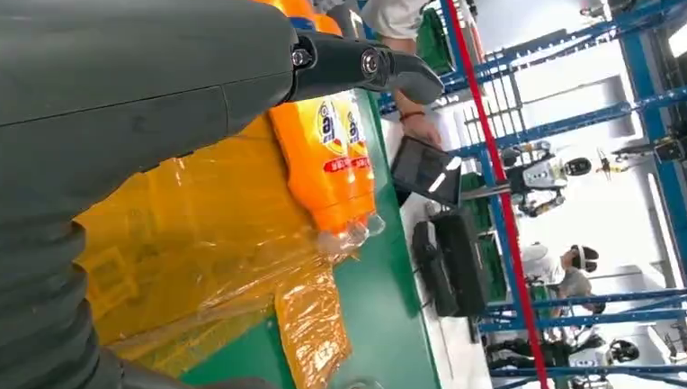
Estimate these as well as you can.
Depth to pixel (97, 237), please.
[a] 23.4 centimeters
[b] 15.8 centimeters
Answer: [a] 23.4 centimeters
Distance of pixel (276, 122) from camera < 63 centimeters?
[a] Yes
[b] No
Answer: [a] Yes
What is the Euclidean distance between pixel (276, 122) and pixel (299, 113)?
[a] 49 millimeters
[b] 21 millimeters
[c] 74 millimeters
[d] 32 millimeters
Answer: [d] 32 millimeters
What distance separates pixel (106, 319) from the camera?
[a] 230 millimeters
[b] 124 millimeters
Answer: [a] 230 millimeters
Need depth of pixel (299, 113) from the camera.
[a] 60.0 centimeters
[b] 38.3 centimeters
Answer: [b] 38.3 centimeters
